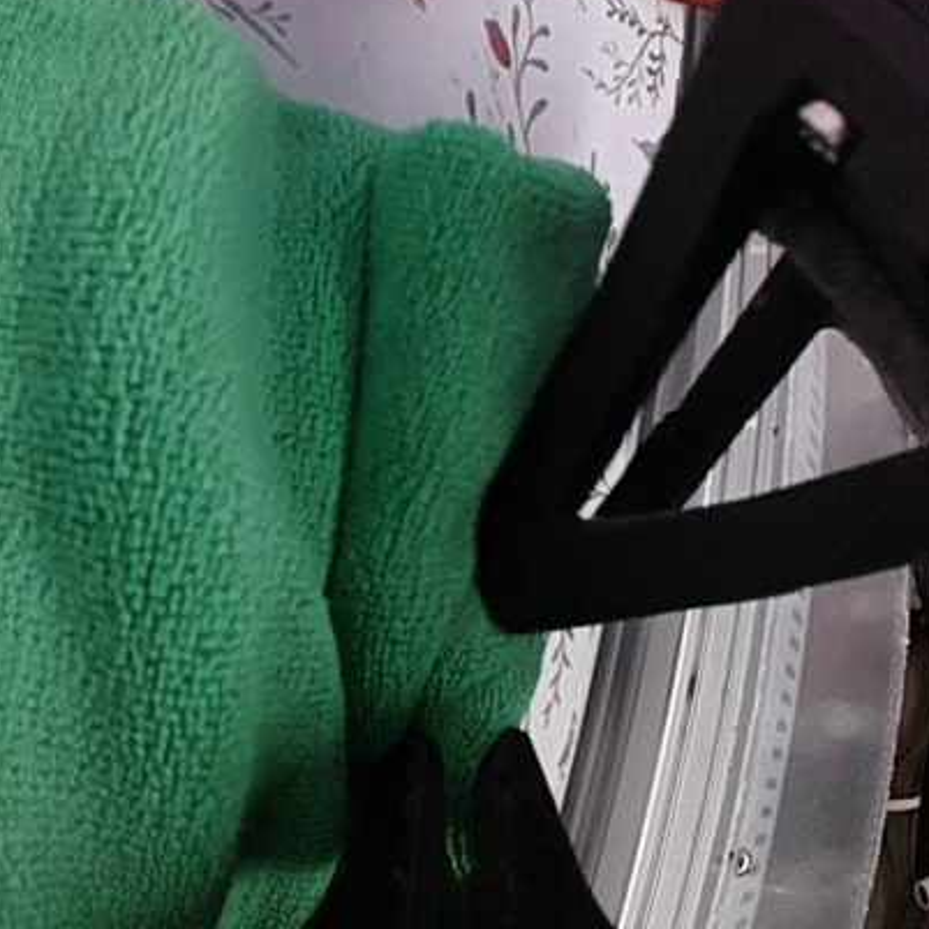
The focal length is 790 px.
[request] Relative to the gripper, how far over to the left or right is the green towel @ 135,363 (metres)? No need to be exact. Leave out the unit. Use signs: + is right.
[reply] -0.03
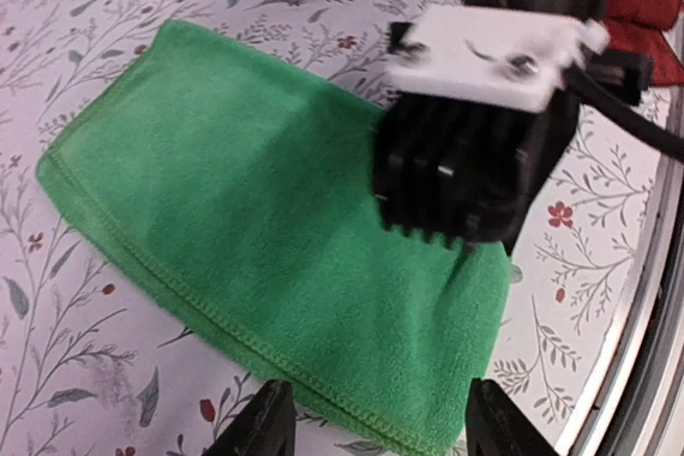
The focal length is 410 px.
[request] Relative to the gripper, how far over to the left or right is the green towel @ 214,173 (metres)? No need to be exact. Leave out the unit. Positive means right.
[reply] -0.09
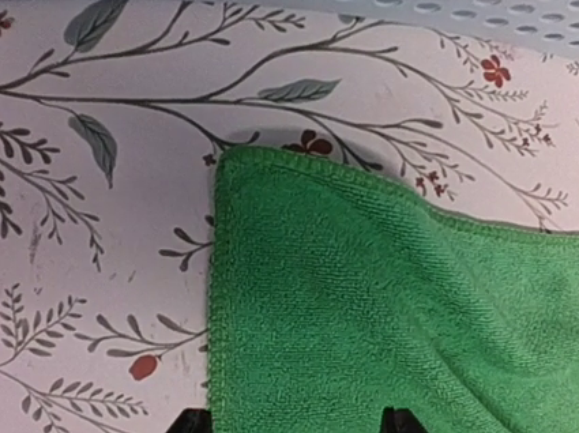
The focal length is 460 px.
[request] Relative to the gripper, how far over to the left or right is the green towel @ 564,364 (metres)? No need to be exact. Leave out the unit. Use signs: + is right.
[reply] 0.12
